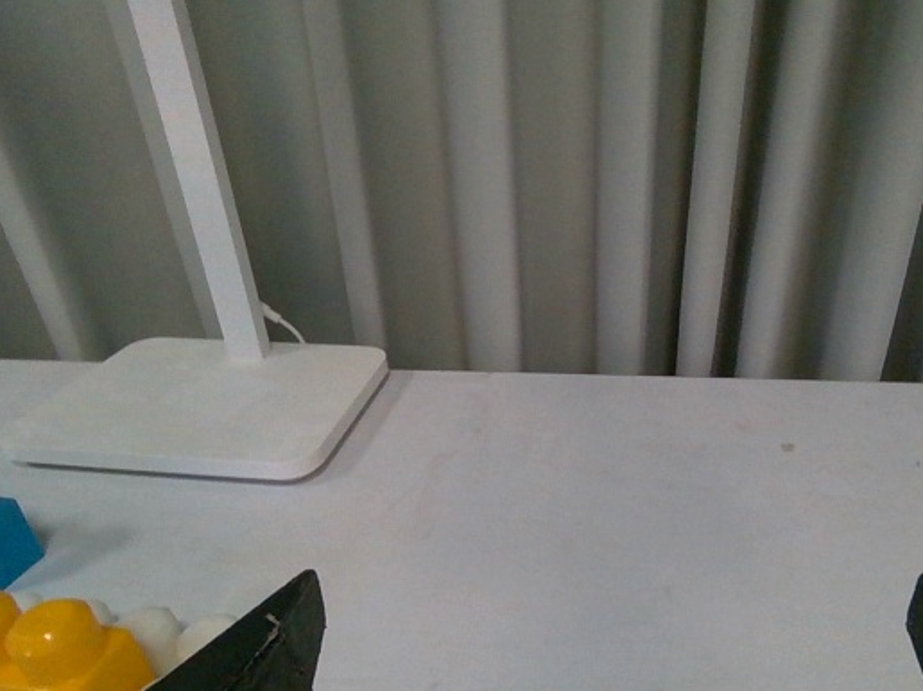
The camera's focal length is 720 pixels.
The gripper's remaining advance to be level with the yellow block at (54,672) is 80 millimeters.
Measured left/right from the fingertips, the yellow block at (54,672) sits 165 millimeters left.
